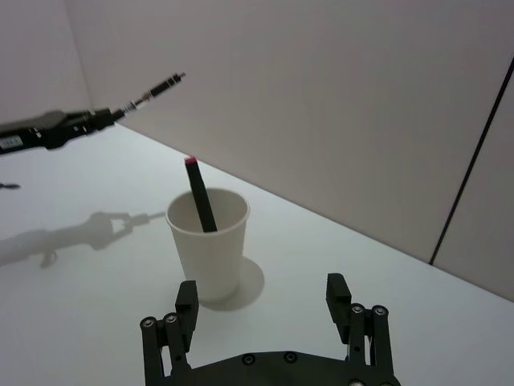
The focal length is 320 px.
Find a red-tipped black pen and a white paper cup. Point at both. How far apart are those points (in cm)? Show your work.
Red-tipped black pen: at (197, 184), depth ≈ 35.9 cm
White paper cup: at (211, 255), depth ≈ 32.5 cm
Gap across the image ≈ 7.7 cm
Depth gap = 35.9 - 32.5 = 3.4 cm
Total distance = sqrt(gap across the image^2 + depth gap^2) = sqrt(7.7^2 + 3.4^2) = 8.4 cm
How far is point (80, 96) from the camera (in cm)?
96.7
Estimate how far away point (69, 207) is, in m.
0.564
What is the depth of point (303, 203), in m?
0.554
